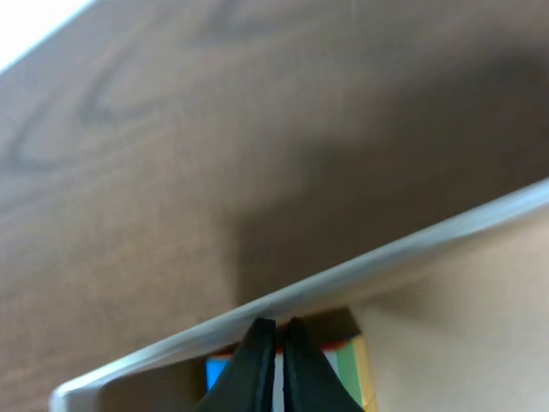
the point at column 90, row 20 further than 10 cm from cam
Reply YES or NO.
YES

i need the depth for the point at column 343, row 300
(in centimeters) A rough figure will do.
17 cm

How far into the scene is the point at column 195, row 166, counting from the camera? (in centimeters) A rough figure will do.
22 cm

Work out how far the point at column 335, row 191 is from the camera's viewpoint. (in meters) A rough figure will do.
0.18 m

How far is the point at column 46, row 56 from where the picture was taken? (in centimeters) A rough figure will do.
30 cm

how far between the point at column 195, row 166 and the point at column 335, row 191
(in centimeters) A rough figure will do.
9 cm

